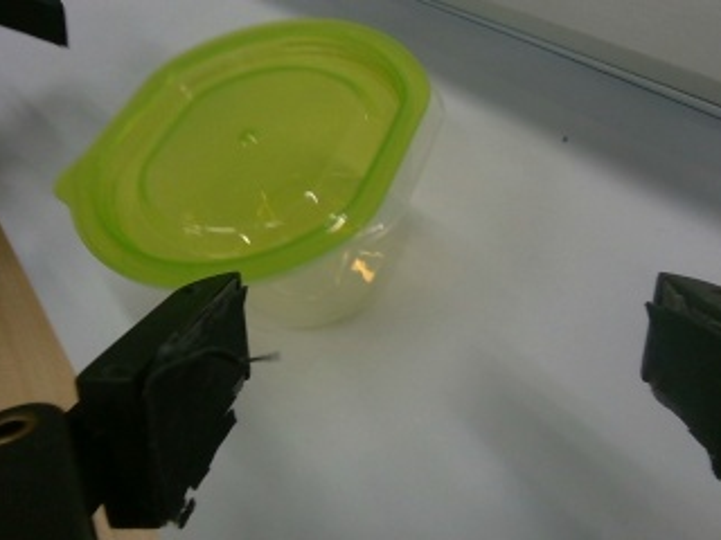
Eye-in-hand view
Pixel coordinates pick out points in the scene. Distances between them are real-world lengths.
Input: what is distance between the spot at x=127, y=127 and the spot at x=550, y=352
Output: Somewhere around 15.3 cm.
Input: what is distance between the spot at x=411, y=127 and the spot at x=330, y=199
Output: Somewhere around 3.1 cm.
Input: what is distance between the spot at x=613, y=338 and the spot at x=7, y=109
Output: Somewhere around 35.6 cm.
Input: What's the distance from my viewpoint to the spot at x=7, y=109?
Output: 31.3 cm or so.
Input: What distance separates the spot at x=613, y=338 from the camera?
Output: 14.8 cm from the camera.
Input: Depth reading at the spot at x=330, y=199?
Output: Roughly 13.0 cm from the viewpoint.
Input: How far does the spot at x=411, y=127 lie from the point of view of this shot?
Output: It's 13.5 cm away.
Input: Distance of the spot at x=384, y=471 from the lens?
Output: Close to 14.8 cm.
